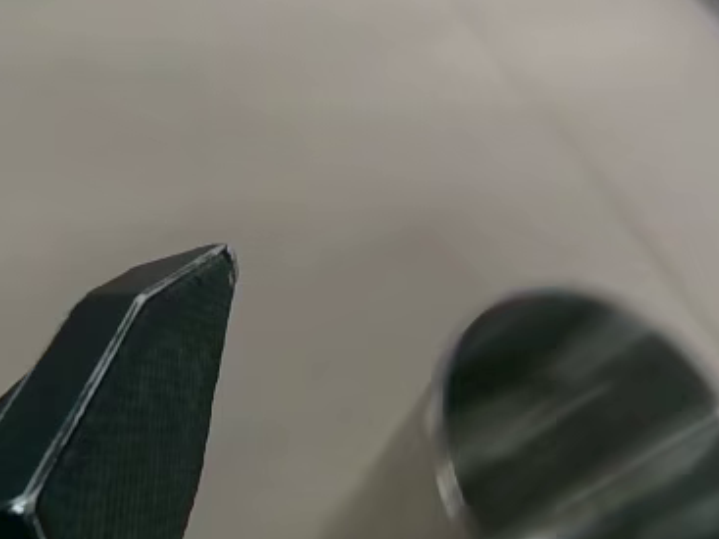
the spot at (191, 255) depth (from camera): 3.8 in
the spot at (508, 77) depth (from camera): 11.8 in
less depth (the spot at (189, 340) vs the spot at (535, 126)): The spot at (189, 340)
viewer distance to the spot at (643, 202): 11.3 in
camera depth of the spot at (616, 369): 6.7 in
